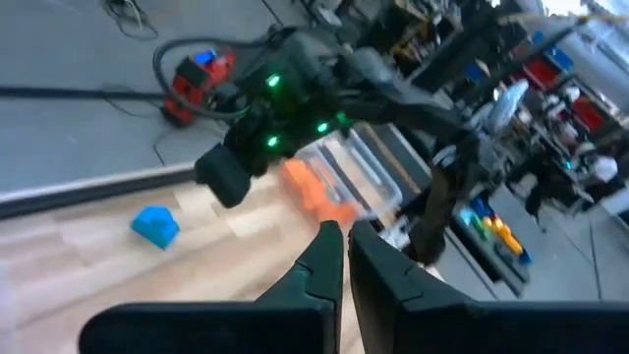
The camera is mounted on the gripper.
How wide must the gripper open to fit around the small blue block at [153, 224]?
a. 0.060m b. 0.031m c. 0.117m

a.

From where this photo was taken, how far away is the small blue block at [153, 224]?
a. 0.471m b. 0.876m

a.

